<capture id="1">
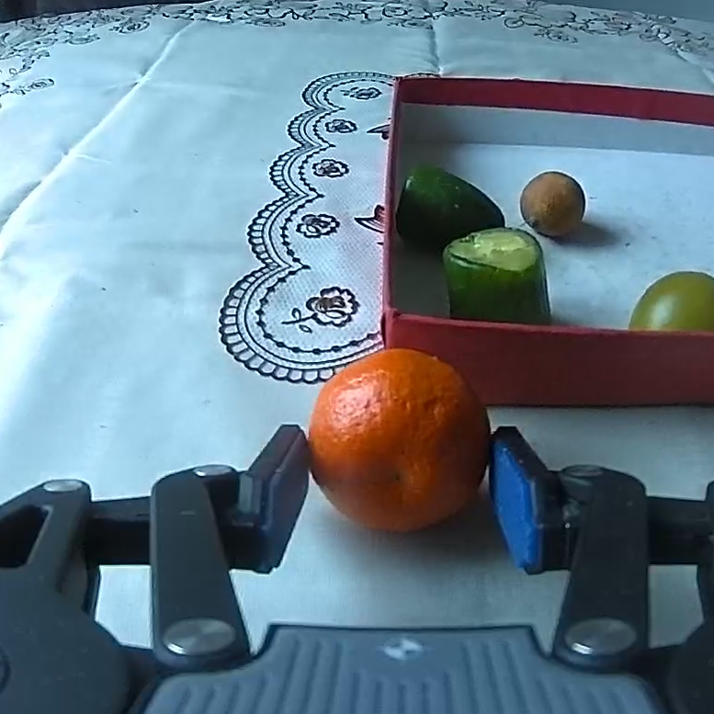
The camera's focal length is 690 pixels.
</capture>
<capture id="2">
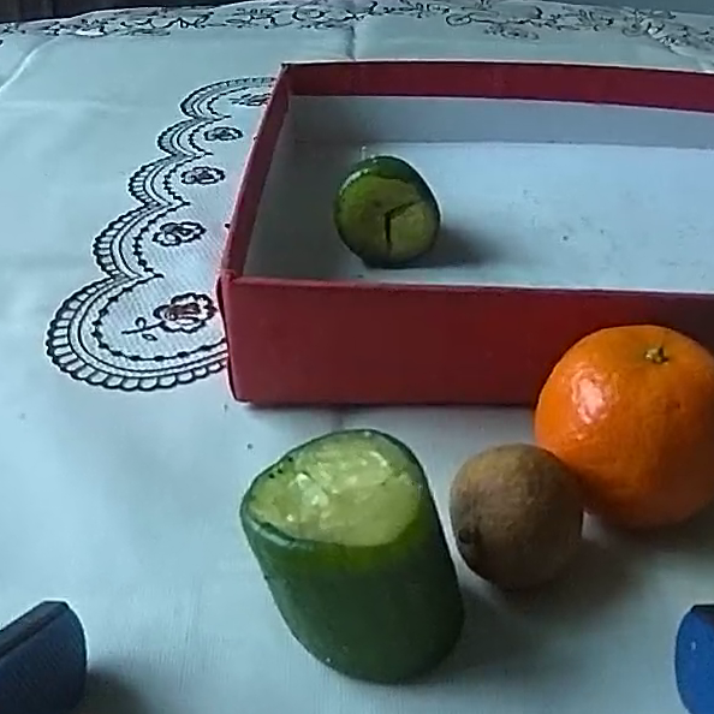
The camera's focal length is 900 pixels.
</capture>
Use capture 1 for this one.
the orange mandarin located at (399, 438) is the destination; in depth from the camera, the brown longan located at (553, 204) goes closer
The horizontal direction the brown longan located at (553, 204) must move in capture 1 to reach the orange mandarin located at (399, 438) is left.
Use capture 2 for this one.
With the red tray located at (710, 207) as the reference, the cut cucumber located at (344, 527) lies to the left in the picture.
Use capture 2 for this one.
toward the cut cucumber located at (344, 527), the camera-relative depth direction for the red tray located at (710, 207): closer
